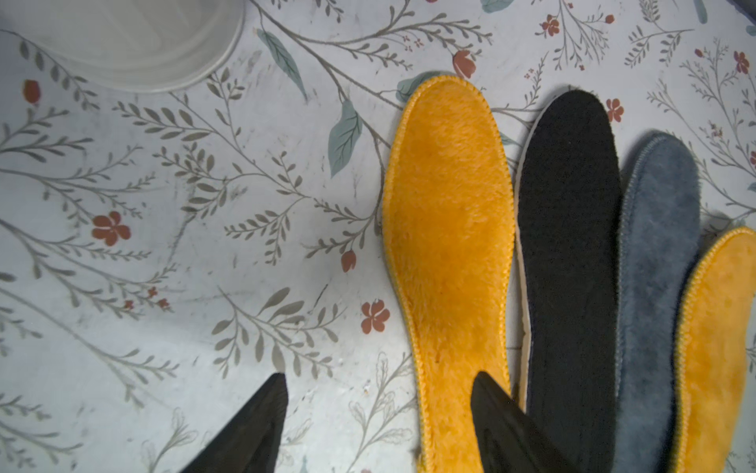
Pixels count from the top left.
sideways and up-down fingertip shift to the orange-yellow insole at (447, 196) ... 3.9 cm right and 3.9 cm up
forward gap from fingertips along the approach axis to the orange-yellow insole at (447, 196) ... 8.1 cm
